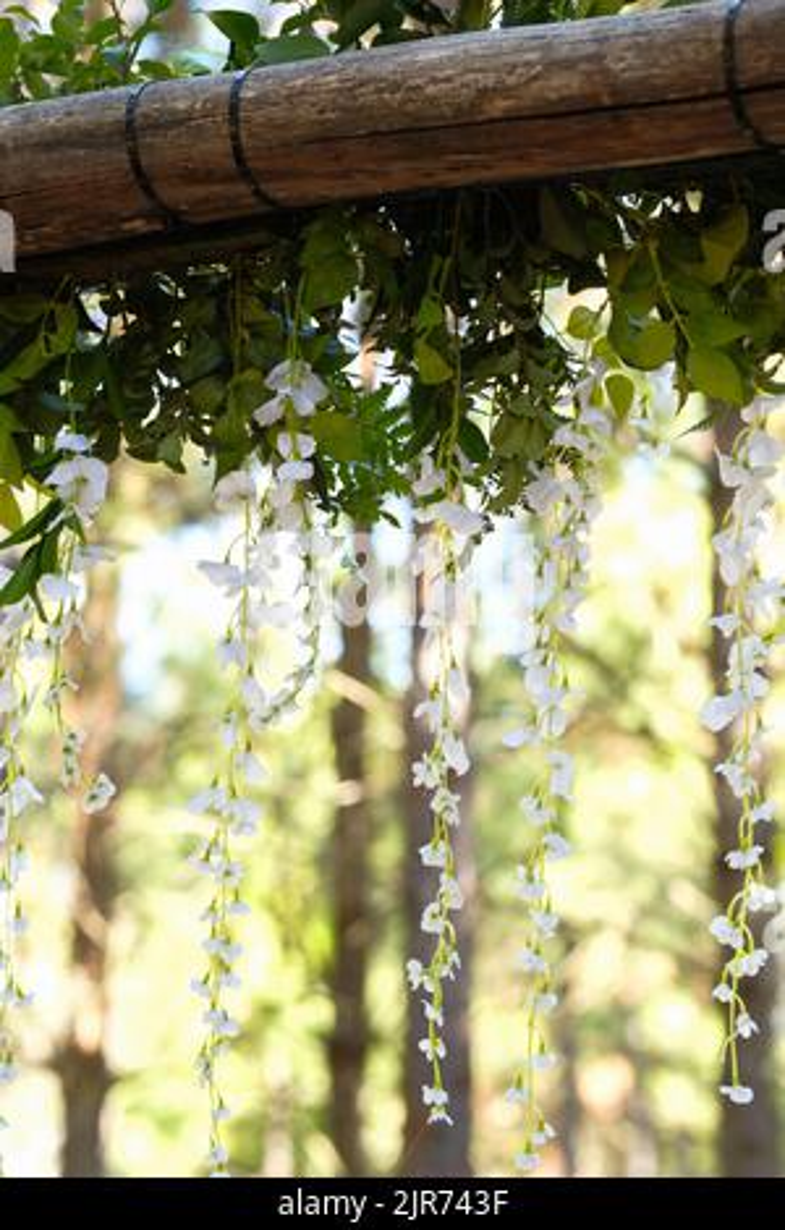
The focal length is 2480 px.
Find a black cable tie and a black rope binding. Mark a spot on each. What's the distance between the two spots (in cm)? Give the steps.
Black cable tie: at (239, 142), depth ≈ 198.2 cm
Black rope binding: at (137, 158), depth ≈ 201.7 cm
Gap across the image ≈ 8.5 cm
Depth gap = 201.7 − 198.2 = 3.5 cm
Straight-line distance = √(gap across the image² + depth gap²) = √(8.5² + 3.5²) = 9.2 cm
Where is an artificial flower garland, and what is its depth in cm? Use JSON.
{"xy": [255, 705], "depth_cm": 213.5}
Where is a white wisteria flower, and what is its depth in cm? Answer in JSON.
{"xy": [550, 713], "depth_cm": 216.7}
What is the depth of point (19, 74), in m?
2.211
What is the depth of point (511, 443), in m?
2.132
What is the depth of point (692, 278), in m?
2.004
